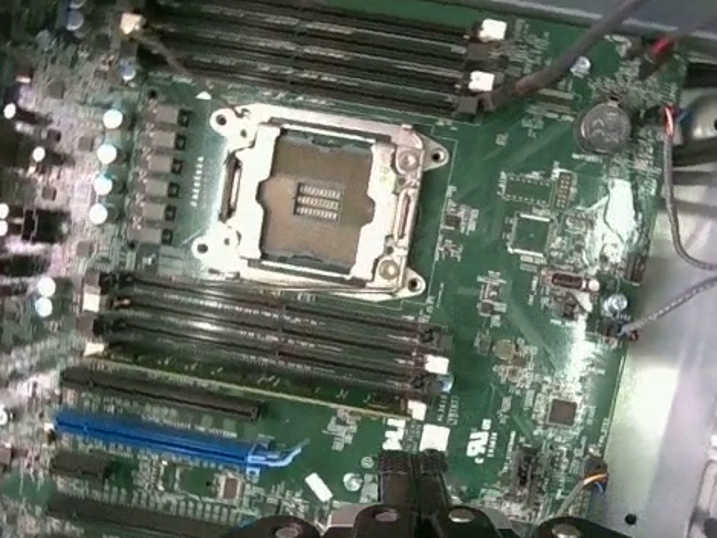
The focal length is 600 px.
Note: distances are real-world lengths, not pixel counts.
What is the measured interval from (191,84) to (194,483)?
18.1cm

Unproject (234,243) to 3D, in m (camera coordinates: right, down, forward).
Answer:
(-0.054, -0.011, 0.265)

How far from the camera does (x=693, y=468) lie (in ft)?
0.898

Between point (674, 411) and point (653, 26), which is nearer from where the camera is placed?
point (653, 26)

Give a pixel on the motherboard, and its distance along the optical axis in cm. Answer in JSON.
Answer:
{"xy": [532, 237], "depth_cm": 26.1}

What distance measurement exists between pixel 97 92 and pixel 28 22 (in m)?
0.044

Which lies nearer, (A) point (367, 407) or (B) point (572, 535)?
(B) point (572, 535)

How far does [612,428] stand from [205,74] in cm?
24.6

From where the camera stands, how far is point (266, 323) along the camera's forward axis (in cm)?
26.8

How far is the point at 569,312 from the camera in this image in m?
0.256

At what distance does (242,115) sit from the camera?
26.3 centimetres

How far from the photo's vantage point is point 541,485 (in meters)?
0.266

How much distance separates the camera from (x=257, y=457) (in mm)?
261

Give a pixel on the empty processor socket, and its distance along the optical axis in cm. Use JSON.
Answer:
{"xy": [320, 208], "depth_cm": 26.5}

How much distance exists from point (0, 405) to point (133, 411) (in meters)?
0.065

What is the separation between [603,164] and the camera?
0.257 meters

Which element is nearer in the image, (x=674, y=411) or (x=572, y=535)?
(x=572, y=535)

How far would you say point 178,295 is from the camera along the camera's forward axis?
0.273m

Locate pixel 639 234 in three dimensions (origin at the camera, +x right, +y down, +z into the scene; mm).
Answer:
(122, -15, 257)
